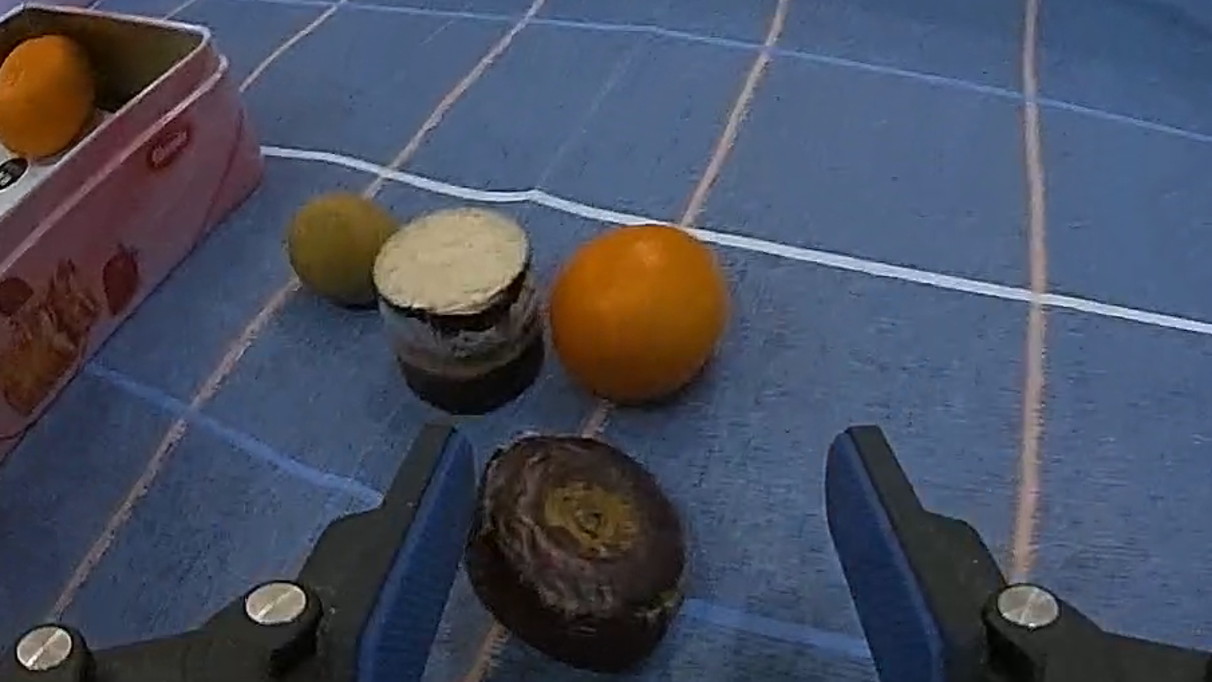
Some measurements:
Operator: If someone named the wrong side of the orange at x=635, y=312 for the greenish fruit at x=340, y=245 from the camera's view, which side would a correction say: left or right?
A) right B) left
Robot: B
Operator: After a pan to centre the greenish fruit at x=340, y=245 that stops halfway, on which side of centre does the greenish fruit at x=340, y=245 remain, left or right?
A) right B) left
Robot: B
